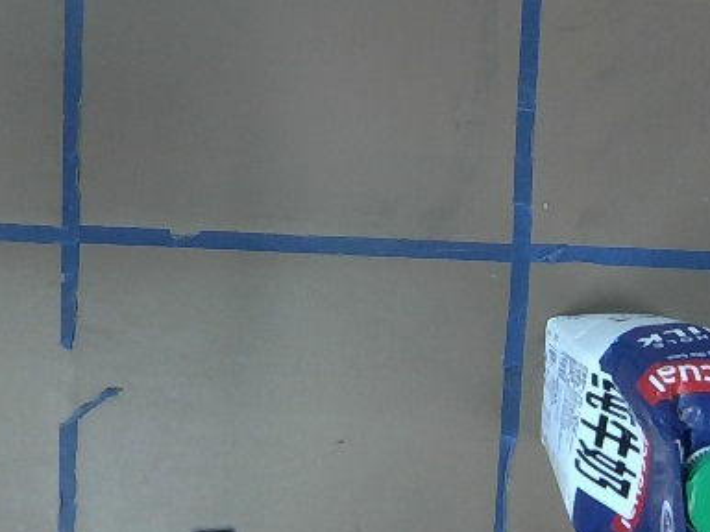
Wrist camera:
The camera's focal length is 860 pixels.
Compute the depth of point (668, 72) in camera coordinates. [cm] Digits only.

43.6

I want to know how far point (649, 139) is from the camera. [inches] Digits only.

17.4

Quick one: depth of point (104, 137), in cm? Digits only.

47.3

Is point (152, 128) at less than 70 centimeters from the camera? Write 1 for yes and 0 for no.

1

